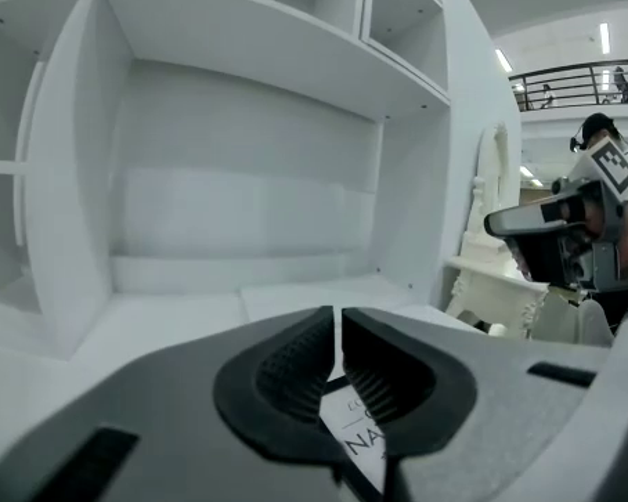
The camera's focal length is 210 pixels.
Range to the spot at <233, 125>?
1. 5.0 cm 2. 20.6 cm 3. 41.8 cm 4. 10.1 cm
3
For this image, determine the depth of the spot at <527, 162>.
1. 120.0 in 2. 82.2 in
1
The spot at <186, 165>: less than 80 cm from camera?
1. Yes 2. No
1
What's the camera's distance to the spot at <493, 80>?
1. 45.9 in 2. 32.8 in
2
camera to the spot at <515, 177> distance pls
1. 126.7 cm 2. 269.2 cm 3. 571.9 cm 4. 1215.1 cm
1
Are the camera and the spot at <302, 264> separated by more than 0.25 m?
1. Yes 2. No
1
